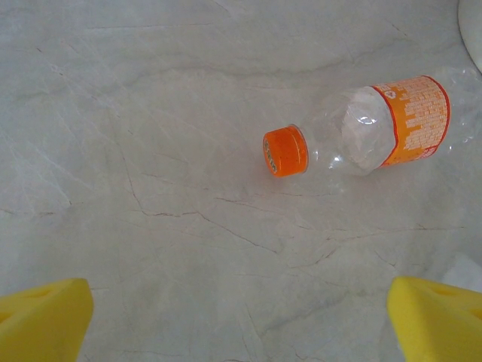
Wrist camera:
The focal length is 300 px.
Length of the straight line joining the orange label @ (417, 101) and the orange cap @ (285, 148)? Answer in a sentence.

The distance from the orange label @ (417, 101) to the orange cap @ (285, 148) is 3.4 inches.

Measured side to side, is the orange cap larger than 1.6 inches?

nope

Range to the orange label? Answer in a sentence.

The estimated depth of the orange label from the camera is 7.1 inches.

Tell me the distance between the camera and the orange cap. Tell me briefly.

The camera depth at the orange cap is 7.1 inches.

